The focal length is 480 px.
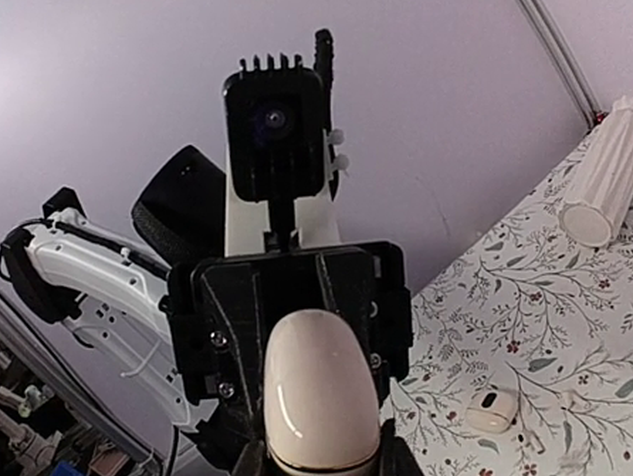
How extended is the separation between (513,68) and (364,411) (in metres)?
0.81

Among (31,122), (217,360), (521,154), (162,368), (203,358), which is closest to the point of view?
(217,360)

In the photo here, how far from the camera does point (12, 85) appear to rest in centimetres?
60.3

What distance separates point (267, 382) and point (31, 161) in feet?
2.30

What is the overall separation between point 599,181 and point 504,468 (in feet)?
1.12

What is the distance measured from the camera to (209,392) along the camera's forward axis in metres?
0.20

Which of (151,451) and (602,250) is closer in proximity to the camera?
(602,250)

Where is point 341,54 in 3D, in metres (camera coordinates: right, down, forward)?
(0.037, -0.274, 0.691)

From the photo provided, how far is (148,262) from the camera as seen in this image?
359mm

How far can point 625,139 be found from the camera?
53.0cm

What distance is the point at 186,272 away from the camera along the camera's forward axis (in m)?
0.20

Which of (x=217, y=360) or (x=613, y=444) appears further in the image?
(x=613, y=444)

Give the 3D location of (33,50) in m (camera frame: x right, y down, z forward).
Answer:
(-0.422, -0.272, 0.597)

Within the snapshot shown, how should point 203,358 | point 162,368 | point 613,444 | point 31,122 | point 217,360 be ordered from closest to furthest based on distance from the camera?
point 217,360 → point 203,358 → point 613,444 → point 162,368 → point 31,122

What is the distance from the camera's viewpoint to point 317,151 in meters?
0.18

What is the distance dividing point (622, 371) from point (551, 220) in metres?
0.30

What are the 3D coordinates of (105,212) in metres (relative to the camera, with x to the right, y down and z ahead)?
(-0.316, -0.036, 0.680)

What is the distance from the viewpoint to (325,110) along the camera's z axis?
178 millimetres

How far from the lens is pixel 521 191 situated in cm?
80.8

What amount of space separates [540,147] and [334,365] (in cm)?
83.0

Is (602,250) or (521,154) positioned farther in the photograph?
(521,154)

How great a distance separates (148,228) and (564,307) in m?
0.45

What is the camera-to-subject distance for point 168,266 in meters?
0.36
